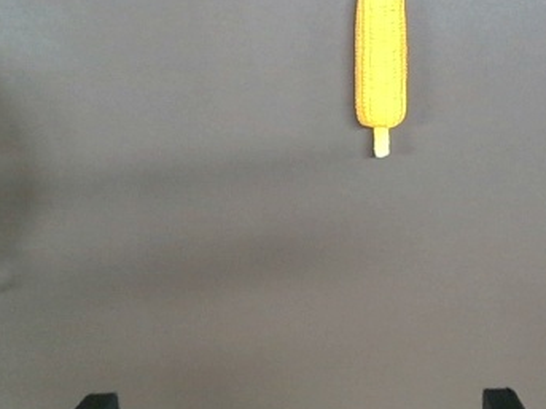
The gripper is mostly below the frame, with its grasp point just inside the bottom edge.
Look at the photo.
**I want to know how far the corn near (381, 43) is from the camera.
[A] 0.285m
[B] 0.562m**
[B]

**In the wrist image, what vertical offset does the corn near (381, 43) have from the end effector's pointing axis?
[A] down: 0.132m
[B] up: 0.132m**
[B]

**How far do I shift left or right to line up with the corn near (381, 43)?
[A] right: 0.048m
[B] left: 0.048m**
[A]

